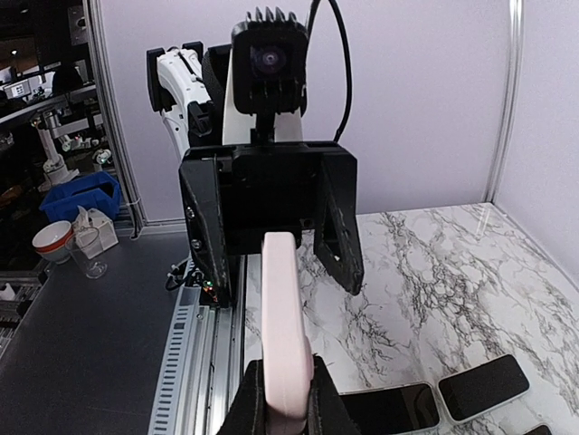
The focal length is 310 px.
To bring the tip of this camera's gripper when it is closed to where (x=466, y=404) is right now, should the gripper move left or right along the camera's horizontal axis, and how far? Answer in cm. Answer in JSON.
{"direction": "right", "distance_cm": 24.9}

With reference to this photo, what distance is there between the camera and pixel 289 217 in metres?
0.205

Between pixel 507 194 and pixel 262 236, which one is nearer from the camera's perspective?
pixel 262 236

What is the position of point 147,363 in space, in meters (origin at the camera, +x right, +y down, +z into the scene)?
(-0.216, 0.237, 0.429)

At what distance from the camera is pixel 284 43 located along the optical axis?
137mm

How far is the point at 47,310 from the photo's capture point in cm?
51.6

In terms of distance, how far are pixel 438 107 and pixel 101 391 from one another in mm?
928

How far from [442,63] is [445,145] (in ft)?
0.721

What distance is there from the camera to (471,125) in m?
0.723

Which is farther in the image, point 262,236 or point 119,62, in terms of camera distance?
point 119,62

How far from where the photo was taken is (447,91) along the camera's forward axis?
2.210 feet

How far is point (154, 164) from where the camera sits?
2.371ft

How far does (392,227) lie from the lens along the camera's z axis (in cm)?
71.6

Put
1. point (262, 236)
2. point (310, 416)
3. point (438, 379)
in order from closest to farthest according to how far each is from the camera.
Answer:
1. point (310, 416)
2. point (262, 236)
3. point (438, 379)

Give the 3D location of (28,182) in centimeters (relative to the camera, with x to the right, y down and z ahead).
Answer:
(-230.8, -29.7, 217.9)

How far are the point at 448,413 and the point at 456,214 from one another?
0.560 meters

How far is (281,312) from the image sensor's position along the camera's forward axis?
0.087 m

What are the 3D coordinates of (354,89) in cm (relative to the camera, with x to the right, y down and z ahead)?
(16.5, -28.8, 66.5)

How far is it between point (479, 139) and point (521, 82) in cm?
21.3

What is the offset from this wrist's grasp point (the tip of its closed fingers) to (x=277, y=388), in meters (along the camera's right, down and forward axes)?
(-0.002, -0.009, -0.023)

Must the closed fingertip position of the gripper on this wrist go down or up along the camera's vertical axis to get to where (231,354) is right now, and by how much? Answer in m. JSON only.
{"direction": "down", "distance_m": 0.164}

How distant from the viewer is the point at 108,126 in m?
0.648

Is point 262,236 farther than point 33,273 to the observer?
No

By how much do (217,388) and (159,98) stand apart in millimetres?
459

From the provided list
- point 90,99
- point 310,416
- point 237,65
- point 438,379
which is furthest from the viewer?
point 90,99

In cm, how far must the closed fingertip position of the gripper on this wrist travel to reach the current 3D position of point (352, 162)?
12.2

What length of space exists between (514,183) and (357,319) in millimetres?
632
